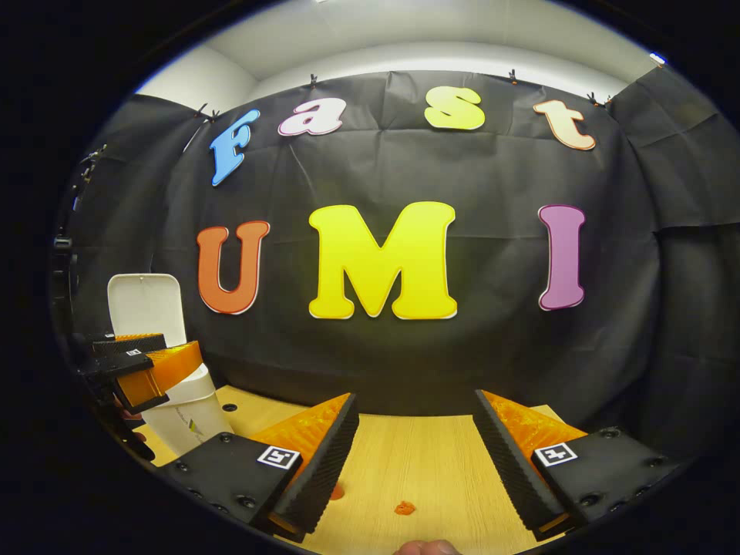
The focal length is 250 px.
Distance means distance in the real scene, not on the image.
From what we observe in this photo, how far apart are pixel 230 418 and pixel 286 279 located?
521mm

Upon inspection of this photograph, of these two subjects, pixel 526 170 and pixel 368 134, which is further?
pixel 368 134

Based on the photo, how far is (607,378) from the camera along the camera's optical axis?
1.461ft

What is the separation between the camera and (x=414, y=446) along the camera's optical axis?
0.473 metres

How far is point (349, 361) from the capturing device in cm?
60.2

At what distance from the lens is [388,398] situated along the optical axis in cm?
60.6

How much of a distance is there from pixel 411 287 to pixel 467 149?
46.3 centimetres

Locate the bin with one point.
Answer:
[187, 418]

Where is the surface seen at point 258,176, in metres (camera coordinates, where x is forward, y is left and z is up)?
(0.646, 0.357, 0.345)

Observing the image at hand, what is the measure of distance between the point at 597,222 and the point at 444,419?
2.651 feet

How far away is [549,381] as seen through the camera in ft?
1.684

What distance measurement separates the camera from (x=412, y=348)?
56.4cm

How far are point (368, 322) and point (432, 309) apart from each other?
15.5 cm

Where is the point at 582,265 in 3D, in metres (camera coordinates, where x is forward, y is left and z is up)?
(0.473, -0.554, 0.043)

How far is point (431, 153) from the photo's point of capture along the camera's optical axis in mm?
576

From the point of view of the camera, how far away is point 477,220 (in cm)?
53.9
